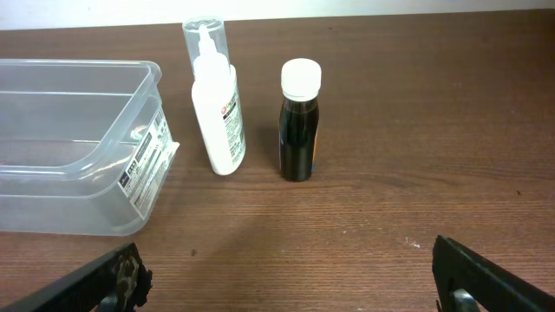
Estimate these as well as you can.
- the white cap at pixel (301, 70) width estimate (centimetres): 3
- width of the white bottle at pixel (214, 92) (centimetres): 4
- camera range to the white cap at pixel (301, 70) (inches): 8
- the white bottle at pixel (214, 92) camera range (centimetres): 22
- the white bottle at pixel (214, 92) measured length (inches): 6
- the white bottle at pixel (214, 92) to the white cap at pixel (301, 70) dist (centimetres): 7
